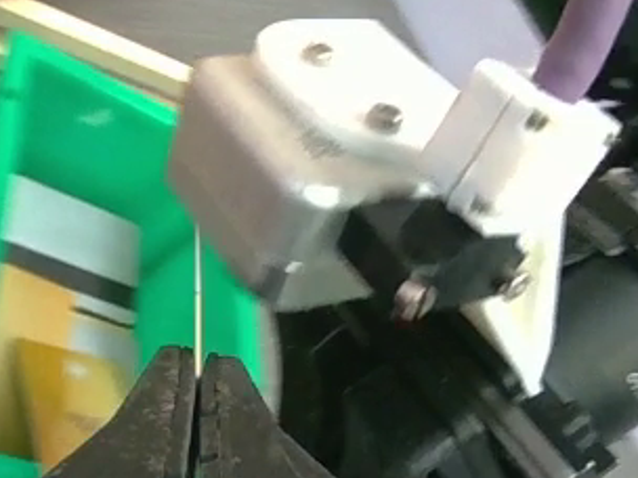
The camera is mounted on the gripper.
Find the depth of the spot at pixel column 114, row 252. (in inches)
roughly 15.8 in
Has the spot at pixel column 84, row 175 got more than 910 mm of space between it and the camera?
no
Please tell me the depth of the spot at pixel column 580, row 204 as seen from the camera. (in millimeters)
roughly 210 mm
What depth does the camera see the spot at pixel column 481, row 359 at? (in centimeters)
roughly 18.0 cm
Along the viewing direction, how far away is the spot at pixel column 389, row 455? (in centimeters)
roughly 17.6 cm
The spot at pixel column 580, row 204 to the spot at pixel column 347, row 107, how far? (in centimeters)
roughly 8.5 cm
